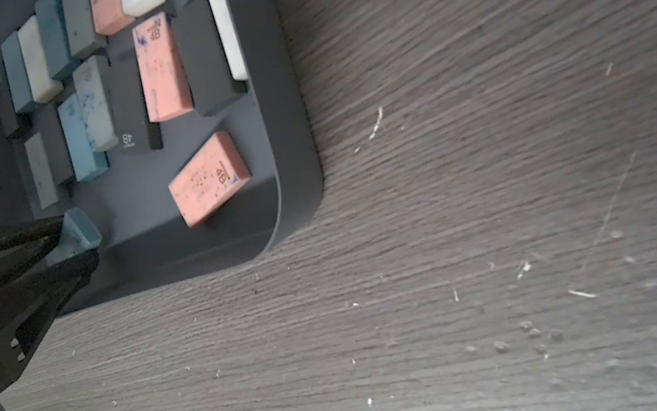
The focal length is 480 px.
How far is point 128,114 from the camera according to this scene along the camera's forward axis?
0.846 ft

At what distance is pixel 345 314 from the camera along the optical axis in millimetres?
215

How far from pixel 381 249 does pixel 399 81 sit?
62mm

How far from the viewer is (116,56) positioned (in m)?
0.269

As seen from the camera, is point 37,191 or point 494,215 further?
point 37,191

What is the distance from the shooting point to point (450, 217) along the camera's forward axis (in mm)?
185

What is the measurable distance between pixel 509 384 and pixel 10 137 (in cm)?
35.6

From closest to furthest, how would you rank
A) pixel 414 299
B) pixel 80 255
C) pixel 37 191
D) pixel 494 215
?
pixel 494 215, pixel 414 299, pixel 80 255, pixel 37 191

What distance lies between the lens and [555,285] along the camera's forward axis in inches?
6.66

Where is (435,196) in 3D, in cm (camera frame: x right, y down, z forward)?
(3.9, -0.3, 18.7)

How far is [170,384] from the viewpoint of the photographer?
0.291m

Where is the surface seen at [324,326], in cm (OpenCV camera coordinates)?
(-0.3, 5.3, 22.2)

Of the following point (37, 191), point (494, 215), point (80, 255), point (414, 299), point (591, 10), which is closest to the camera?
point (591, 10)

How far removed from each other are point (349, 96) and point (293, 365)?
0.123 m

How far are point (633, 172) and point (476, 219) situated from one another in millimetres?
48

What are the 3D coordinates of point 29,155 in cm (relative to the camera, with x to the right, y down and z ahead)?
(-21.2, -3.2, 32.6)

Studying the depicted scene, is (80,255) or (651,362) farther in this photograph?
(80,255)

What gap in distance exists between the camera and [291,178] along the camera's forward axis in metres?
0.186

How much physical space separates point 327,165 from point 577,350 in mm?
112

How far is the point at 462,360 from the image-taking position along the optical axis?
0.621ft

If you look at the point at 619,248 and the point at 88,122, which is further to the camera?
the point at 88,122

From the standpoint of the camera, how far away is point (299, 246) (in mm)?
224

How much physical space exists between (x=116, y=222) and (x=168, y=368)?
91 mm
